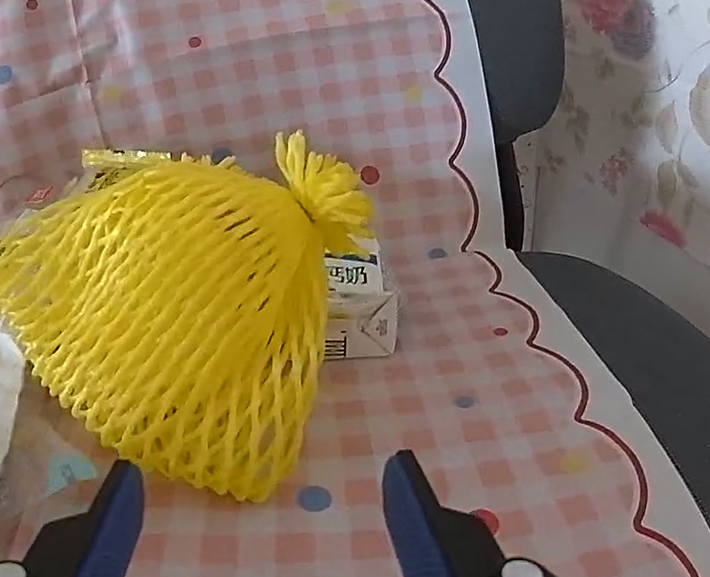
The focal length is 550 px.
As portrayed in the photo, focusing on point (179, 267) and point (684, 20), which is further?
point (684, 20)

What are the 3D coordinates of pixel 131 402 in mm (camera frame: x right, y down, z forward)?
(-91, 46, 208)

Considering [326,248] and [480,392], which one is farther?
[480,392]

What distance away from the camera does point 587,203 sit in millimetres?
701

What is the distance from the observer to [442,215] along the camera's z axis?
1.454 ft

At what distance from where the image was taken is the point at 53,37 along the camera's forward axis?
0.343 m

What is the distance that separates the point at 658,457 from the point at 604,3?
1.840ft

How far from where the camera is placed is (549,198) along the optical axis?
78.3 cm

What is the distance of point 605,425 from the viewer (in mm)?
252

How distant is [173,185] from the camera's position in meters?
0.235

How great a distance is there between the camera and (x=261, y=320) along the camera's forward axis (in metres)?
0.226

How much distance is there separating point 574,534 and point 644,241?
514 millimetres

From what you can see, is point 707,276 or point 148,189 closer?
point 148,189

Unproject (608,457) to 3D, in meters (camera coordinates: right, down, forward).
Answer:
(0.124, 0.076, 0.234)

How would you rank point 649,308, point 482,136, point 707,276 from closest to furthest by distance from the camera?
point 649,308 < point 482,136 < point 707,276

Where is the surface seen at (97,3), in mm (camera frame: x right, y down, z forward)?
(-185, -225, 347)

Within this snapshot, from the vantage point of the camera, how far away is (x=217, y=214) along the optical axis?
0.231m

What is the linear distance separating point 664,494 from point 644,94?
0.502 meters

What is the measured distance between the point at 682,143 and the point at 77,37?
0.590 meters

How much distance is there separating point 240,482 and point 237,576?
0.040 meters

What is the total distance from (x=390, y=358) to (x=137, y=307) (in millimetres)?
156

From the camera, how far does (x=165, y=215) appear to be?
0.227 meters

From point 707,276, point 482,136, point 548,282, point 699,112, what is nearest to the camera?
point 548,282
